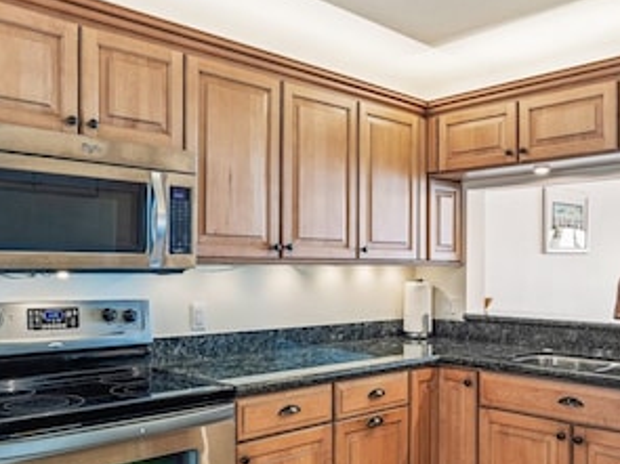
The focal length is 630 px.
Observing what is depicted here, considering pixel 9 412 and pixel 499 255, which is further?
pixel 499 255

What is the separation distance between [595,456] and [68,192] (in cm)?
224

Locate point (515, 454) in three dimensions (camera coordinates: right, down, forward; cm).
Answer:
(92, 99, 272)

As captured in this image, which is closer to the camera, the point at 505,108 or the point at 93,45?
the point at 93,45

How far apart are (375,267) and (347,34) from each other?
1311 mm

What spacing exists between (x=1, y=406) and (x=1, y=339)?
43 centimetres

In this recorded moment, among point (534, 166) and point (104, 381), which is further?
point (534, 166)

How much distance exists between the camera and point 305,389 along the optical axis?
250 centimetres

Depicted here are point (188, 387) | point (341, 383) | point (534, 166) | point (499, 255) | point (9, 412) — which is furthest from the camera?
point (499, 255)

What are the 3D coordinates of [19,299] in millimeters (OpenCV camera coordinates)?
(-1082, 257, 2402)

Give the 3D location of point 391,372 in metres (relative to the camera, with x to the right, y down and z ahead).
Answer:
(0.38, 0.65, 2.84)

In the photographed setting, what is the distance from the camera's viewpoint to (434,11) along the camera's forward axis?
9.66 feet

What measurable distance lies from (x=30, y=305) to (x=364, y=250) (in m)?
1.58

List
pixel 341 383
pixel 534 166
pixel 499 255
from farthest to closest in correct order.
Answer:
pixel 499 255
pixel 534 166
pixel 341 383

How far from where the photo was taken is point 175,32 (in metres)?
2.55

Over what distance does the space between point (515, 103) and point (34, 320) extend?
242 cm

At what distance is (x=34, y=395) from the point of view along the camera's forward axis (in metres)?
2.07

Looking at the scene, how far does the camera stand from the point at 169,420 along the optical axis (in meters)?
2.05

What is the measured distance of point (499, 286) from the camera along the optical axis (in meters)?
4.35

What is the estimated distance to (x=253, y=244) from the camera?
2.77m

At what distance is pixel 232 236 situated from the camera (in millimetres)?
2696

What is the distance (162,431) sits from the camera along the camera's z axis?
2042 millimetres

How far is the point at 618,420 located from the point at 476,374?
665 millimetres
